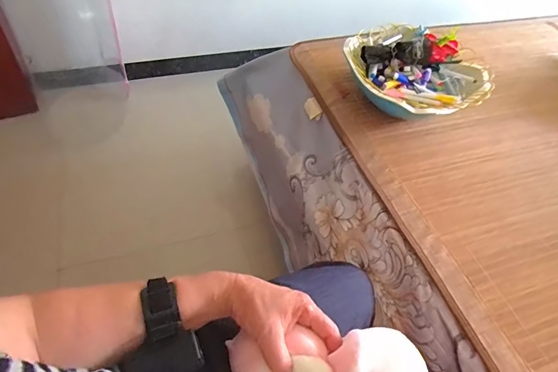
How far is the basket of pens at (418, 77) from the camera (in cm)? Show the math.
Edges: (351, 71), (489, 71)
True size ≈ 30.0 cm
Size in the image = 489 − 351 = 138 px
Focal length ≈ 370 px
Distance = focal length × true size ÷ size in the image = 370 × 30.0 ÷ 138 = 80.4 cm
